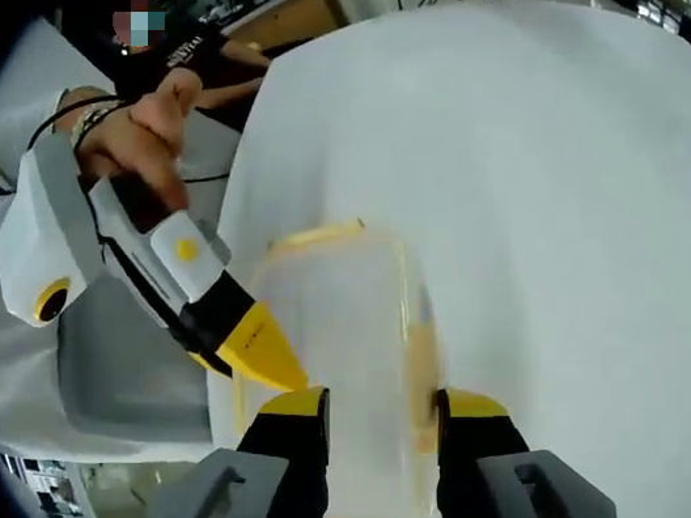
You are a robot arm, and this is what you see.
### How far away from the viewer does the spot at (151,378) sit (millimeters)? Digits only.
226

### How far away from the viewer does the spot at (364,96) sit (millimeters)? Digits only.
306

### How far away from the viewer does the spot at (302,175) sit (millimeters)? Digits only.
293

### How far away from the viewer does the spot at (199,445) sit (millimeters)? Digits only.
225

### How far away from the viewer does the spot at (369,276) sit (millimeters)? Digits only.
220

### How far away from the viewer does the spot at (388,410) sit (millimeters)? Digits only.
179

